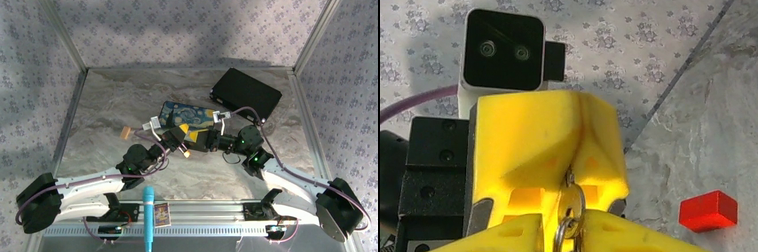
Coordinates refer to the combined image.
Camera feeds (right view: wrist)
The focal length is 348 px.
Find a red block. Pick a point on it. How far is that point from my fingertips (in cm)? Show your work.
Where the fingertips would meet: at (562, 228), depth: about 9.3 cm
Red block: at (708, 211), depth: about 38.4 cm
Forward = object depth - fingertip depth = 38.4 - 9.3 = 29.1 cm
Right of the fingertips: about 16.5 cm
Down from the fingertips: about 9.2 cm
Total distance = sqrt(forward^2 + right^2 + down^2) = sqrt(29.1^2 + 16.5^2 + 9.2^2) = 34.7 cm
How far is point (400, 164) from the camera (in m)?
0.218
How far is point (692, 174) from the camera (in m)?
0.491
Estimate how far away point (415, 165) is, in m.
0.150
